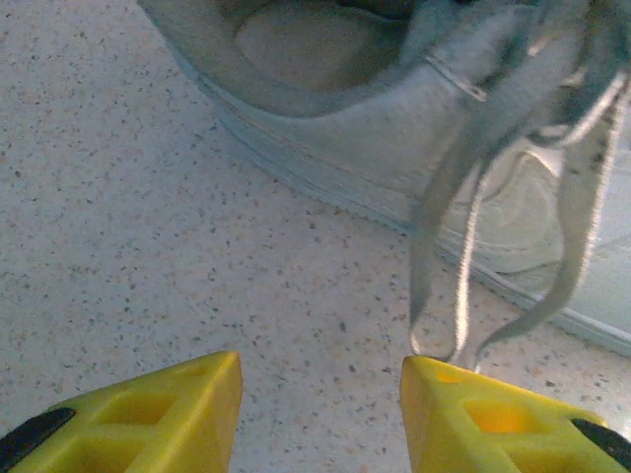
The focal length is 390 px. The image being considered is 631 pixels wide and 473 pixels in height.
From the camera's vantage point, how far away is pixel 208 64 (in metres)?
0.10

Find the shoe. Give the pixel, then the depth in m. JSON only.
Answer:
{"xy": [394, 148], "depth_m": 0.097}

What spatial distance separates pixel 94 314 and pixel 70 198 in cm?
7.0

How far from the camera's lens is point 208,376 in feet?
0.25

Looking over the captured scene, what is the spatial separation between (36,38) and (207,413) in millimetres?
287

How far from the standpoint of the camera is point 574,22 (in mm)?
72

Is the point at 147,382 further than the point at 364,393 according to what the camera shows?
No

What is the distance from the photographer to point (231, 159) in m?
0.20

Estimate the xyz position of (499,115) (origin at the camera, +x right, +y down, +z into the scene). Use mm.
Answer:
(40, -26, 83)

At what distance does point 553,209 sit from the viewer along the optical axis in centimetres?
10.4

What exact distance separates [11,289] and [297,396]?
17.8 centimetres

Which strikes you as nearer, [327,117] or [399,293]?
[327,117]

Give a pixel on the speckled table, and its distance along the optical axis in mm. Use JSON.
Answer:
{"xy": [149, 267], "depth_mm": 202}

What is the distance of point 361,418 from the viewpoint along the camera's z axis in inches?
6.60

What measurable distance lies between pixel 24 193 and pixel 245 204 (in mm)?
143

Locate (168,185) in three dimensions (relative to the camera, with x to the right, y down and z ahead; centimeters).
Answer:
(-8.0, -2.7, 20.8)

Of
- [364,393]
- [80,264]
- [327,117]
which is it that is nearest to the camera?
[327,117]

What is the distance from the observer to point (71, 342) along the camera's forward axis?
0.20 metres

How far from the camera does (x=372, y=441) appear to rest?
0.17 meters
